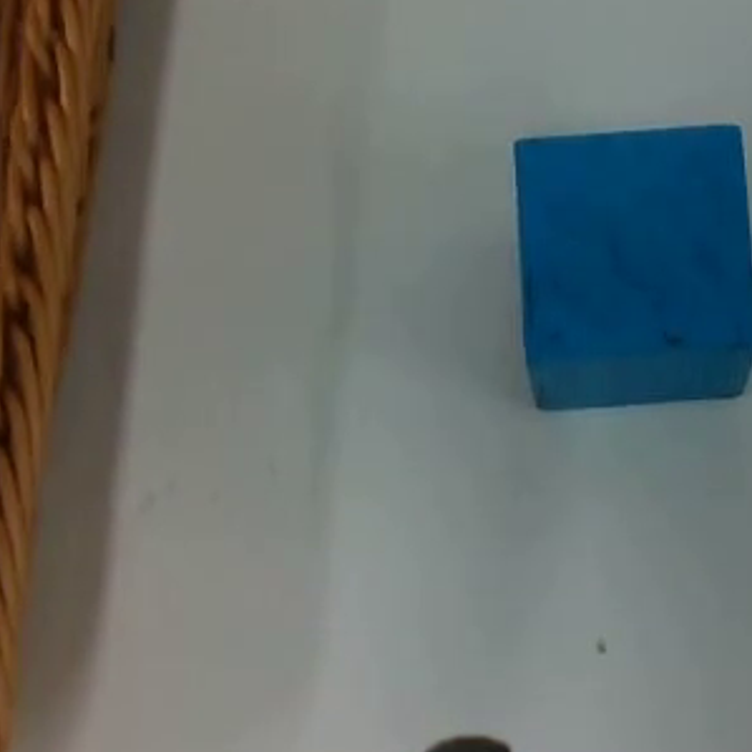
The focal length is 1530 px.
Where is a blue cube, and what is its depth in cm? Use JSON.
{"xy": [632, 262], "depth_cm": 32.0}
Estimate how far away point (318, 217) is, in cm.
38.0
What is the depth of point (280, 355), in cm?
37.2
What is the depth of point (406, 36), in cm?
39.0
